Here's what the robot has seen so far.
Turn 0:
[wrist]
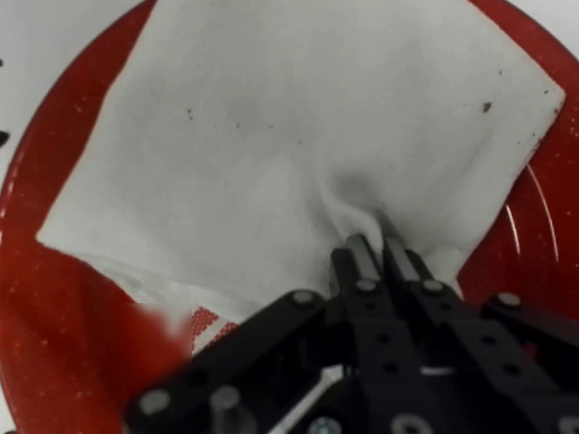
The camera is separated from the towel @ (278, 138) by 17.6 cm.
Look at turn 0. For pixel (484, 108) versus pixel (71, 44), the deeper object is pixel (71, 44).
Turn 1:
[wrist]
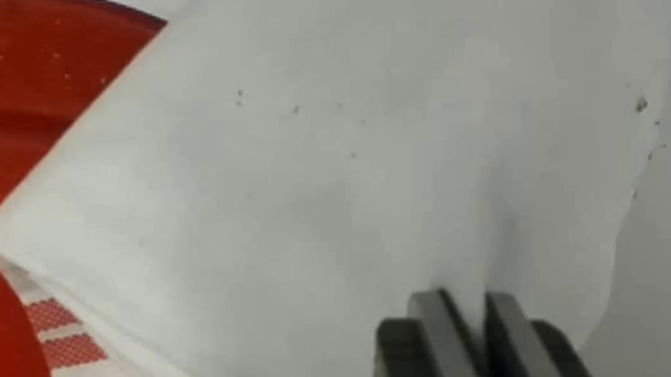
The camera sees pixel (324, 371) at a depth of 17.4 cm.
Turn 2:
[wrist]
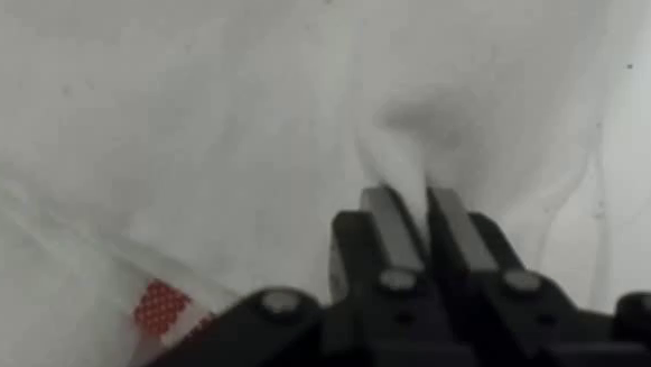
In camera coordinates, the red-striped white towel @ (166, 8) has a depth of 17.5 cm.
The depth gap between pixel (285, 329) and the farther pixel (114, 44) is 5.8 cm.
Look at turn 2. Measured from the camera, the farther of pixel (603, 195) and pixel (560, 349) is pixel (603, 195).
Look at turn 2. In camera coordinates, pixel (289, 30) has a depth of 18.0 cm.
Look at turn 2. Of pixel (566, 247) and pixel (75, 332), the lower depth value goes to pixel (75, 332).
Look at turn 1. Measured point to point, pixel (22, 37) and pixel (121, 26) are 3.0 cm apart.
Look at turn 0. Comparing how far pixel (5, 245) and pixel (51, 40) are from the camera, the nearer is pixel (5, 245).
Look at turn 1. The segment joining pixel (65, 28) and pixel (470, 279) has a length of 16.3 cm.
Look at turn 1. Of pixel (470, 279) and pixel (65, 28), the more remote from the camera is pixel (65, 28).
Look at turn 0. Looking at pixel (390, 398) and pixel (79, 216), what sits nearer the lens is pixel (390, 398).
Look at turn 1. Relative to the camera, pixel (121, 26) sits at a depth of 27.7 cm.
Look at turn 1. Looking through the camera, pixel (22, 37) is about 27.8 cm away.
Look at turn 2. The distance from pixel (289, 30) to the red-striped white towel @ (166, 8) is 2.7 cm.
